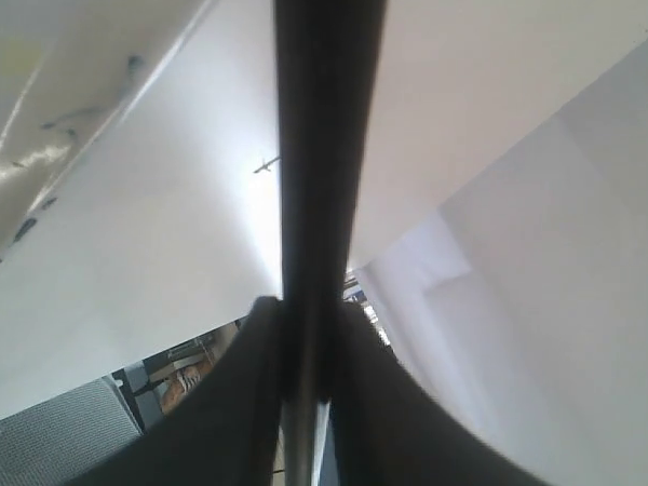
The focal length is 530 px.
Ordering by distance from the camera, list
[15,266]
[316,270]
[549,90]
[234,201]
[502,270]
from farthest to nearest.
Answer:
[502,270]
[549,90]
[234,201]
[15,266]
[316,270]

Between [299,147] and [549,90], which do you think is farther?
[549,90]

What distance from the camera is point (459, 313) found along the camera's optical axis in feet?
2.07

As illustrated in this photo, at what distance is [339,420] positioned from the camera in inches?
4.07

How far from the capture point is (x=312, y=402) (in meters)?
0.12

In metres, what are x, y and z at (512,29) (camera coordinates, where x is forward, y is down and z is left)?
(0.255, -0.102, -0.090)

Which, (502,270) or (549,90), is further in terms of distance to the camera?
(502,270)

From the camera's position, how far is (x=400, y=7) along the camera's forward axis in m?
0.19

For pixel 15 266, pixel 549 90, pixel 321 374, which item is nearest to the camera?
pixel 321 374

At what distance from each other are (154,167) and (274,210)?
10.8 centimetres

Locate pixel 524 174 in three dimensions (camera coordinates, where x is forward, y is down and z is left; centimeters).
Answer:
(52.4, -6.7, -19.6)

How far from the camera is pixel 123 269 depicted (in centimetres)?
26.0

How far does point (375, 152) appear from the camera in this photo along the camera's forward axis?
0.30 meters

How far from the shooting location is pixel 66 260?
0.22 m

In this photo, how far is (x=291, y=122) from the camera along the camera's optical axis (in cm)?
6.5

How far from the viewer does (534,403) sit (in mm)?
576

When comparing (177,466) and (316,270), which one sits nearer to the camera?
(177,466)

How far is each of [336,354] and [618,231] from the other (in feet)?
1.46

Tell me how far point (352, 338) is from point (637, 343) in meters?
0.47

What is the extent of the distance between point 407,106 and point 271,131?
8.5 cm

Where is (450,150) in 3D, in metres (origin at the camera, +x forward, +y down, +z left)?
(0.379, -0.066, -0.090)

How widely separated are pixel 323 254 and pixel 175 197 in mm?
153

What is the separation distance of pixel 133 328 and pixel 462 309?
39.4 cm
